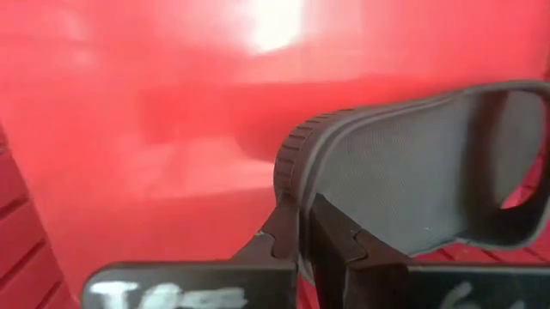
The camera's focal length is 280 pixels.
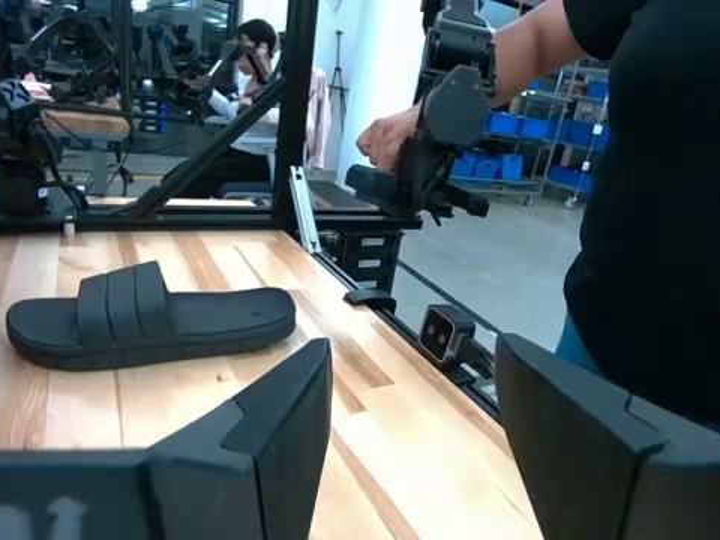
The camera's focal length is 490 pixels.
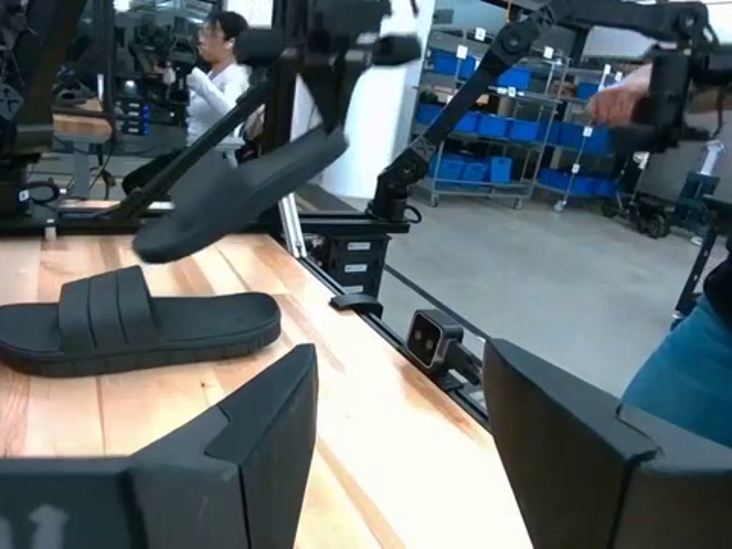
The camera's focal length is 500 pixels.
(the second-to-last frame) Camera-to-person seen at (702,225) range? ~39.2 cm.
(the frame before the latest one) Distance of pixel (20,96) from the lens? ~58.4 cm.
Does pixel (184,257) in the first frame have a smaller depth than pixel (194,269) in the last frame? Yes.
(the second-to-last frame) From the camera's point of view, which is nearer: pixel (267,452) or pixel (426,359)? Pixel (267,452).
